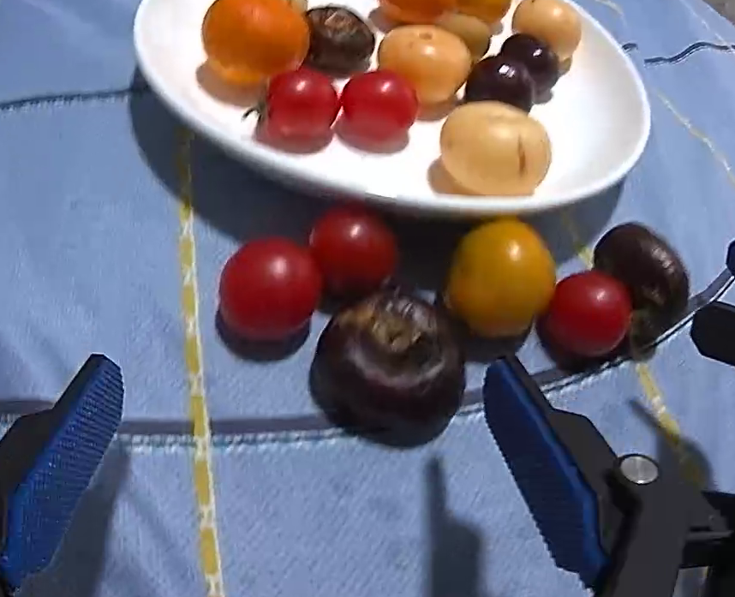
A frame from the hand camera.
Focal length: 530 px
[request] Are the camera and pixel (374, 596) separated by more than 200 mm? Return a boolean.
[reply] false
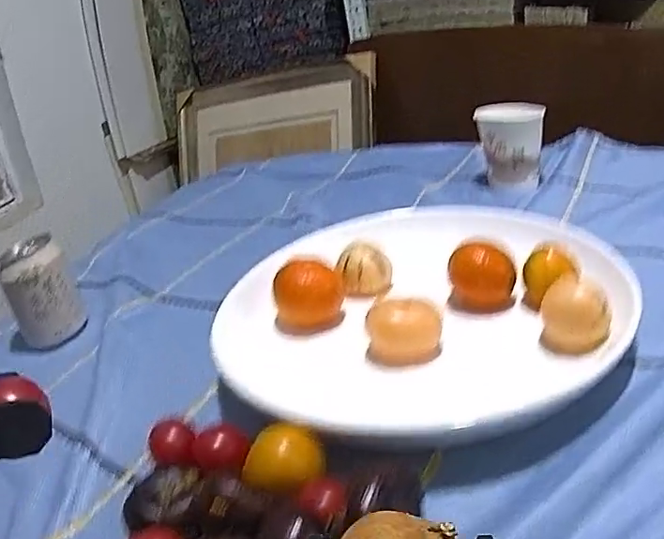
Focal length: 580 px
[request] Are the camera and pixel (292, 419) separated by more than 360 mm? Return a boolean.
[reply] false
